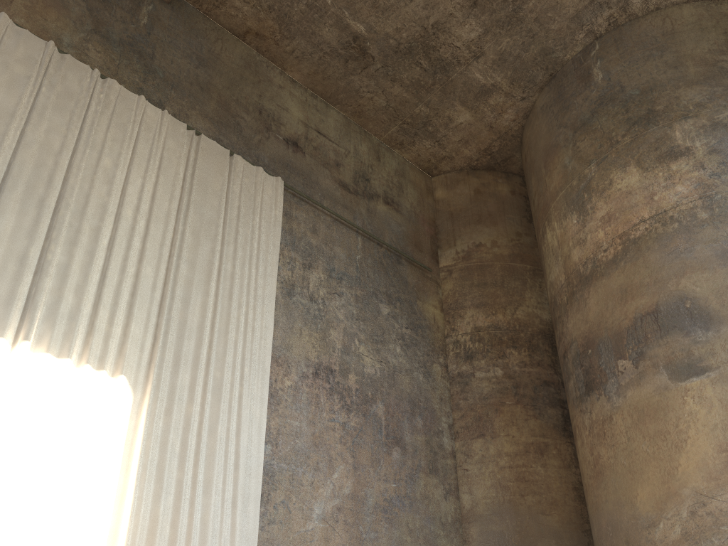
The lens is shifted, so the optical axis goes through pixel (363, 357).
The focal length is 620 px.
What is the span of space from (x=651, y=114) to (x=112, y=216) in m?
8.15

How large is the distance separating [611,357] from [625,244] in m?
1.73

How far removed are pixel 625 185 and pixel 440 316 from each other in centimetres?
399

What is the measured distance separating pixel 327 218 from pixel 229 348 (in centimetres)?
375

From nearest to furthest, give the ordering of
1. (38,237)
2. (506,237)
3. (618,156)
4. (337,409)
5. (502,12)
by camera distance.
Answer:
(38,237) < (337,409) < (618,156) < (502,12) < (506,237)

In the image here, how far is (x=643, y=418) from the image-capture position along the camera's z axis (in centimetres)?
824

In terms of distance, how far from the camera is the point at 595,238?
32.1 ft

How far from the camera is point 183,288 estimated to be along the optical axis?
7.98 m

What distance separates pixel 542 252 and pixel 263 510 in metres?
7.15

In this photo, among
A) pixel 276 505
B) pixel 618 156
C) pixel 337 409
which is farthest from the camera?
pixel 618 156

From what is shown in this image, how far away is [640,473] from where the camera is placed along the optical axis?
8.10 meters

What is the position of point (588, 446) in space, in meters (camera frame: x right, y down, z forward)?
(3.35, 1.33, 9.34)

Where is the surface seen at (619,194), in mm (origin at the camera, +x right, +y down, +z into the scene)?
(3939, -2513, 9629)

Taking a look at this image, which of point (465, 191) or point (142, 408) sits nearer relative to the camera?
point (142, 408)

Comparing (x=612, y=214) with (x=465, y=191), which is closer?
(x=612, y=214)

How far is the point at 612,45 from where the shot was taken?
35.5ft

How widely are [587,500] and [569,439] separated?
4.98ft

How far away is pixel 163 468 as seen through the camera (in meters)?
6.85

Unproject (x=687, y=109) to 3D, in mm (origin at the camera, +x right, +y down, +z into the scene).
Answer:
(4929, -3780, 9510)

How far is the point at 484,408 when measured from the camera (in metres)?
11.0

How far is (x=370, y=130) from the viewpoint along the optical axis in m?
12.8

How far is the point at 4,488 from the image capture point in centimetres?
574
